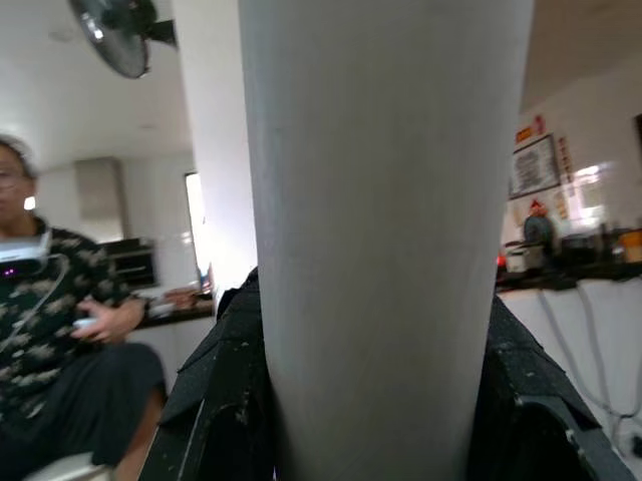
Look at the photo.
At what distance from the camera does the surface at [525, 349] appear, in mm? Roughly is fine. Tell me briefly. Its depth is about 64mm.
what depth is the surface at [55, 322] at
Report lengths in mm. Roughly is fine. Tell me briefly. It's about 1059mm away.
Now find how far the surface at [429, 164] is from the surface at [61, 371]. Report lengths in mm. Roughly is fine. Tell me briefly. Straight line: 1240mm.
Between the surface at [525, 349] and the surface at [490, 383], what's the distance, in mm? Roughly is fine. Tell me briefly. I'd say 8mm.
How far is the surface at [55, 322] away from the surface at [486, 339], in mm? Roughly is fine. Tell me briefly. My estimate is 1241mm.
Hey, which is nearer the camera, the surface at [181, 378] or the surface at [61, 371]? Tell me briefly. That would be the surface at [181, 378].
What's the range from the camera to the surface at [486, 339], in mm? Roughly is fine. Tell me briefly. Looks like 61mm.
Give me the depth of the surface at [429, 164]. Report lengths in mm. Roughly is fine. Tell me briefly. Roughly 53mm.
